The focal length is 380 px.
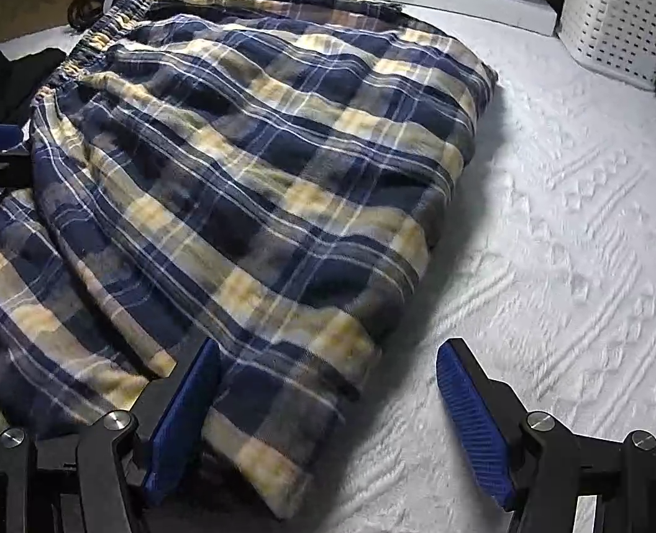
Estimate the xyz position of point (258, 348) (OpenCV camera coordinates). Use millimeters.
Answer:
(-21, 25, 111)

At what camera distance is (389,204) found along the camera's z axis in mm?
133

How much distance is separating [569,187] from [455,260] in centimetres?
8.5

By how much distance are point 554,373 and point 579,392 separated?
13 millimetres

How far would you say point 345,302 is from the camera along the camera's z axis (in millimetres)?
117

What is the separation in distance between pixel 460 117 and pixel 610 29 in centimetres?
22.9

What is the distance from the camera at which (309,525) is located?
0.303ft

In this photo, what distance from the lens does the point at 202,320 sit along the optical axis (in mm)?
117

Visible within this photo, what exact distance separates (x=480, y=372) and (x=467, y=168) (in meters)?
0.110

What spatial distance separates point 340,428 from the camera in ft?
0.359

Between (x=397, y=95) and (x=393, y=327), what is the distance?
102 millimetres

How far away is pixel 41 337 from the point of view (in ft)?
0.330

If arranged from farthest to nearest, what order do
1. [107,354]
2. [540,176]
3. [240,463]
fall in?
1. [540,176]
2. [107,354]
3. [240,463]

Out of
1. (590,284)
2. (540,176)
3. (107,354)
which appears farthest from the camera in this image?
(540,176)

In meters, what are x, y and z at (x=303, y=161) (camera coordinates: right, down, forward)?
(-0.010, -0.041, 0.145)

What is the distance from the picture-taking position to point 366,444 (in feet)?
0.348

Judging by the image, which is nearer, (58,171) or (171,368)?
(171,368)

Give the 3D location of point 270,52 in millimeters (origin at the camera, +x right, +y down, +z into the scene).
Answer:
(-29, -107, 168)

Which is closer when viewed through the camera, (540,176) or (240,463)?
(240,463)

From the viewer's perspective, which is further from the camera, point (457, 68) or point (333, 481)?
point (457, 68)

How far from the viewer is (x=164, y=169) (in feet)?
0.455

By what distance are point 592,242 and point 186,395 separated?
171mm

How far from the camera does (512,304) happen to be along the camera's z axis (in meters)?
0.130
